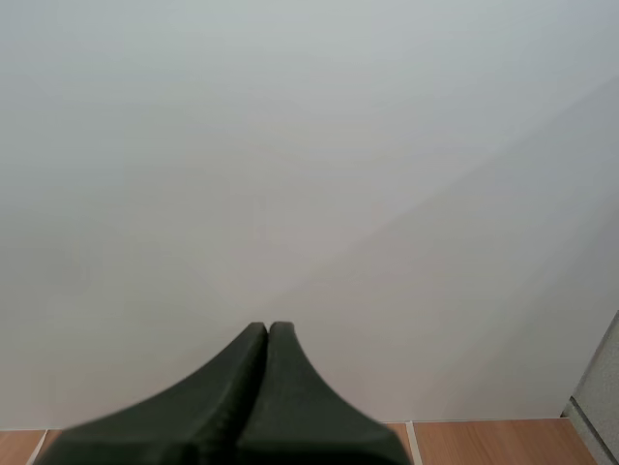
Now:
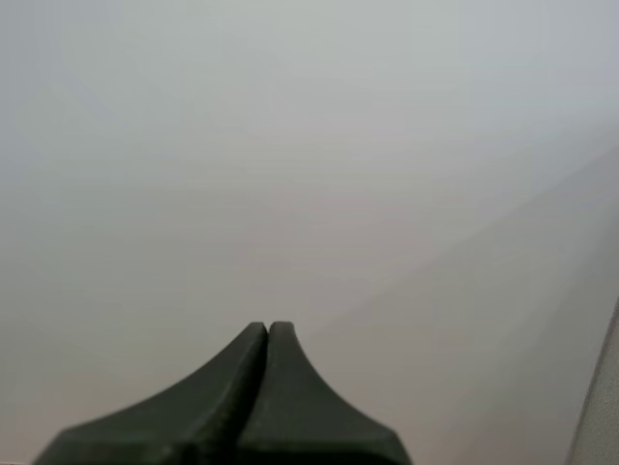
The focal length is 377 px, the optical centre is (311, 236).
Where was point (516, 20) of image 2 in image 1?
out of view
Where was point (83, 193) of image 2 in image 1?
out of view
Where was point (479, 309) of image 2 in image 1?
[495, 246]
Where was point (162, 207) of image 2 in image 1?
[77, 140]
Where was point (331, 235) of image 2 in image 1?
[309, 165]
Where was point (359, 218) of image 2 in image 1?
[345, 139]
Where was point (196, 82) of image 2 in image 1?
out of view
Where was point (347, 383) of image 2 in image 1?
[339, 334]
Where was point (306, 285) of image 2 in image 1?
[281, 229]
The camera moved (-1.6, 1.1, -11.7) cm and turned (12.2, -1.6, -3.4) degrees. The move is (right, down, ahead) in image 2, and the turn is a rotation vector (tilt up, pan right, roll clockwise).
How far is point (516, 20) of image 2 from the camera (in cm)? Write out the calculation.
Match in image 1: out of view, so can't triangulate
Estimated depth ≈ 40.9 cm
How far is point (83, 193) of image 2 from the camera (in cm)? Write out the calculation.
Match in image 1: out of view, so can't triangulate
Estimated depth ≈ 49.6 cm
